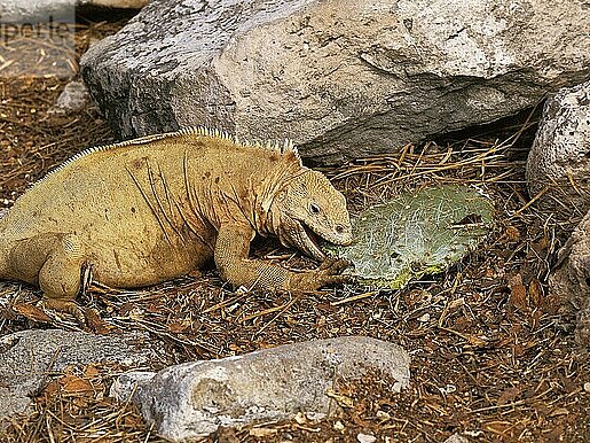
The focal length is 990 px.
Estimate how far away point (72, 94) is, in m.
7.33
